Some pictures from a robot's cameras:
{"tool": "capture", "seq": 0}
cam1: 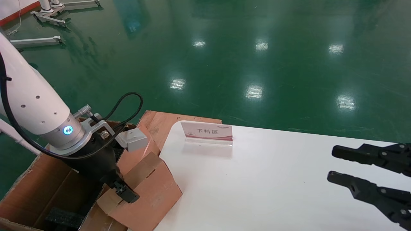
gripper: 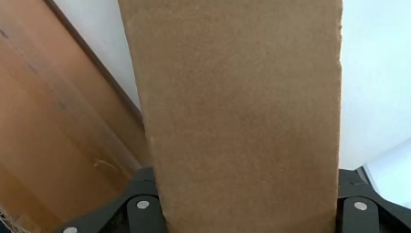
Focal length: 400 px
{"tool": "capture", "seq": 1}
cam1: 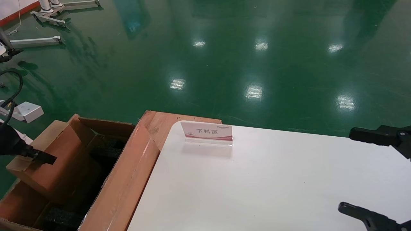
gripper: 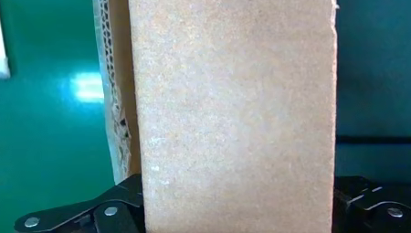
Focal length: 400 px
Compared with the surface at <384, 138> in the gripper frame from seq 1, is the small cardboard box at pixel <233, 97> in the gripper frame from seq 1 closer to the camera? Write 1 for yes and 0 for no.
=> 1
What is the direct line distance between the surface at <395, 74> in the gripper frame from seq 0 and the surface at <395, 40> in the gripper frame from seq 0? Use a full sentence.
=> A straight line from the surface at <395, 74> in the gripper frame from seq 0 to the surface at <395, 40> in the gripper frame from seq 0 would be 0.034m long.
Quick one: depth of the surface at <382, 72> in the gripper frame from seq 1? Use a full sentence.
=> The distance from the camera to the surface at <382, 72> in the gripper frame from seq 1 is 0.417m.
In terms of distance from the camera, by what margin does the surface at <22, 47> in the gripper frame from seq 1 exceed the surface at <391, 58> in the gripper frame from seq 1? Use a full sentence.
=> The distance from the camera to the surface at <22, 47> in the gripper frame from seq 1 minus the distance to the surface at <391, 58> in the gripper frame from seq 1 comes out to 0.822m.
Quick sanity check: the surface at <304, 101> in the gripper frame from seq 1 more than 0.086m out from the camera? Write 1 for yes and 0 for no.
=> 1
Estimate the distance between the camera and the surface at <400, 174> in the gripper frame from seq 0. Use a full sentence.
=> Seen from the camera, the surface at <400, 174> in the gripper frame from seq 0 lies at a depth of 0.891m.
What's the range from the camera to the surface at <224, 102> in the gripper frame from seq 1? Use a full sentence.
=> Along the camera's viewing axis, the surface at <224, 102> in the gripper frame from seq 1 is 0.114m out.
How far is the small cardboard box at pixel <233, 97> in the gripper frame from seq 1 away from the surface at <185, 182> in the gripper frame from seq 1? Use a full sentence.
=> Taking depth into account, the small cardboard box at pixel <233, 97> in the gripper frame from seq 1 and the surface at <185, 182> in the gripper frame from seq 1 are 0.029m apart.
